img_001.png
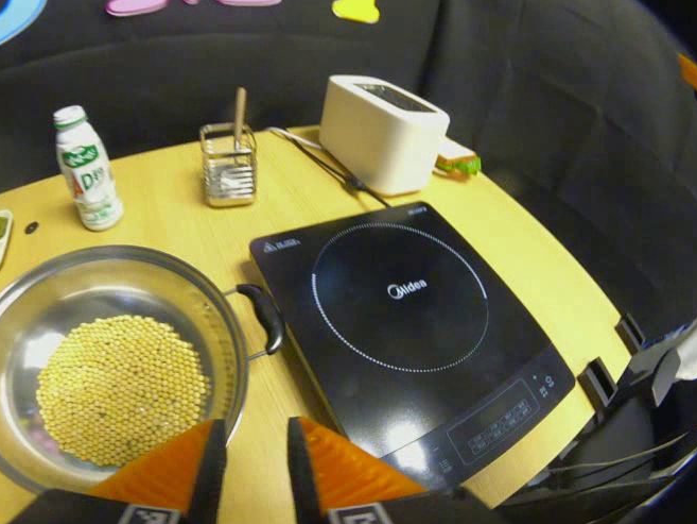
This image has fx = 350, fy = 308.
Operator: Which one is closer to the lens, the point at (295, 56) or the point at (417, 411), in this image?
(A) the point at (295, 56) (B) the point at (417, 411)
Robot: B
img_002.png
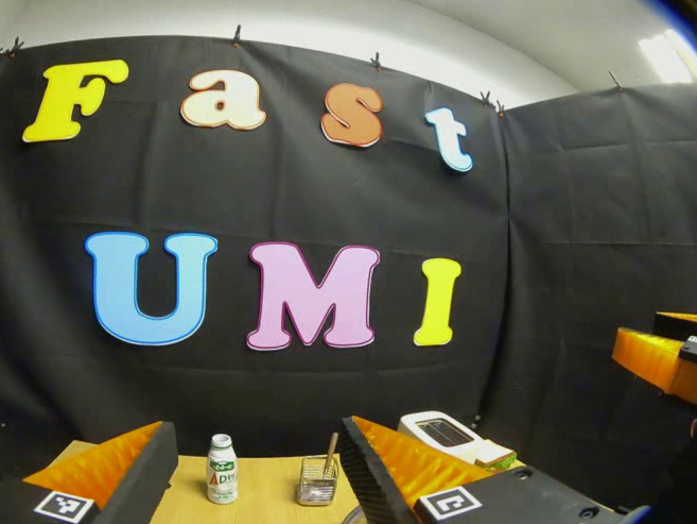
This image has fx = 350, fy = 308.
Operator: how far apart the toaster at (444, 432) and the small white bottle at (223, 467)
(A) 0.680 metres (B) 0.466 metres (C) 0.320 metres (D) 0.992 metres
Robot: B
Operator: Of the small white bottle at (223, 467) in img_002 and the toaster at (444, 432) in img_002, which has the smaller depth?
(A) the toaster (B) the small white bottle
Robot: B
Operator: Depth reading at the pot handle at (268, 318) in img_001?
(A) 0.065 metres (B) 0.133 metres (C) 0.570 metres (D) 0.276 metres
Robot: D
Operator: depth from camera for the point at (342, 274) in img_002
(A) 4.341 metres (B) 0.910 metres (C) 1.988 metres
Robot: B
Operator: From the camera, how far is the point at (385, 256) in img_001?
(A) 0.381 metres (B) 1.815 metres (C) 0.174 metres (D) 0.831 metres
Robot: A
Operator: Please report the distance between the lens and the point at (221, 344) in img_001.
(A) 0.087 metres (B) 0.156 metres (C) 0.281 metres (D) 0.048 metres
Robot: C
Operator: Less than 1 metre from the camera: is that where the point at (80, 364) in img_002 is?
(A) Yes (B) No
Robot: A
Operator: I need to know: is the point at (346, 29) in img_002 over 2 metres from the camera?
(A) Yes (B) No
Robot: B
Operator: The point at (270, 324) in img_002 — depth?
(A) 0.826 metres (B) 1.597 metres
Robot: A
